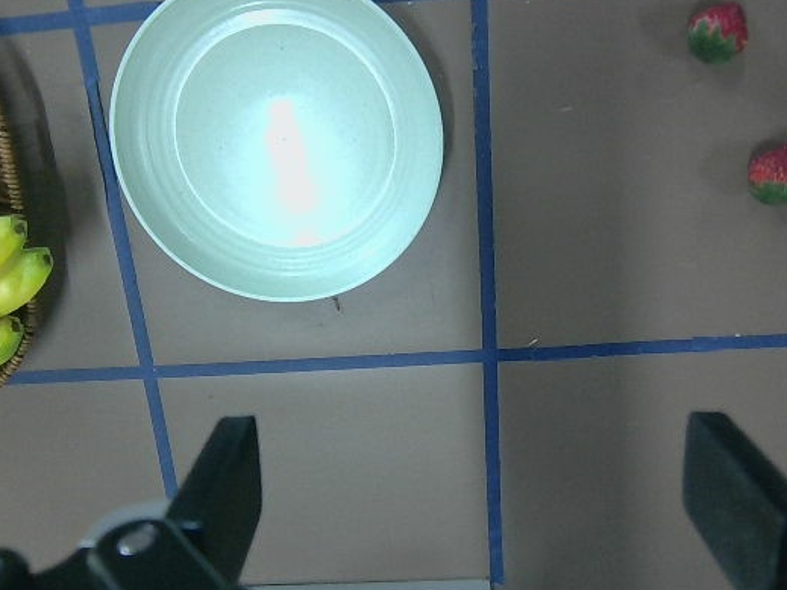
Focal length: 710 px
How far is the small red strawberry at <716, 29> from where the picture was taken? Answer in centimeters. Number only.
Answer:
38.9
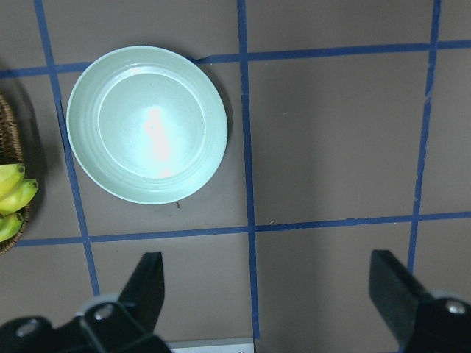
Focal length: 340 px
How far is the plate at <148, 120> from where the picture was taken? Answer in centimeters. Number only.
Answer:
44.1
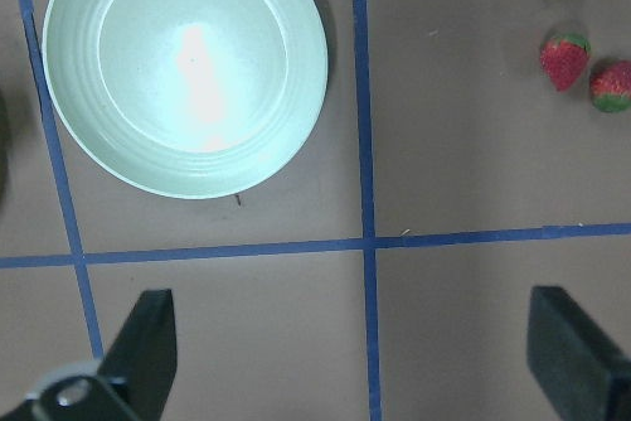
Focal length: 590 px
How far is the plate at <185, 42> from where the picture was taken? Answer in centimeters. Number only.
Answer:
41.9
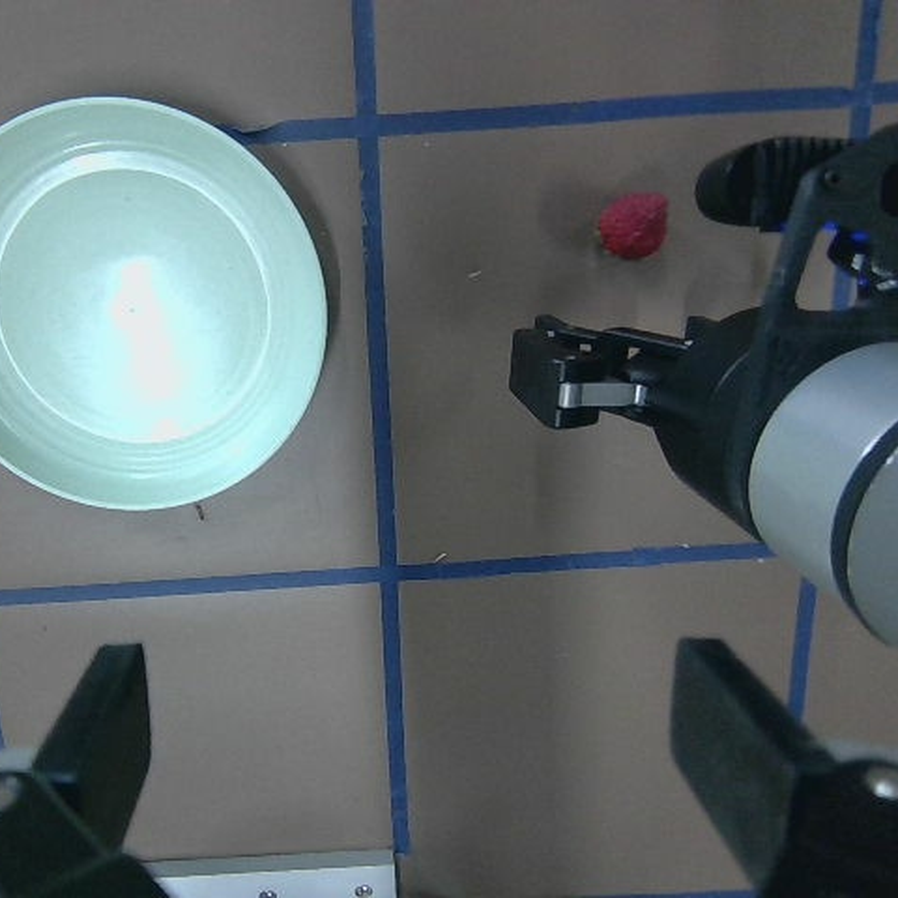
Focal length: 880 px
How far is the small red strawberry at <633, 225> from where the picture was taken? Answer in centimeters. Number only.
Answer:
41.0
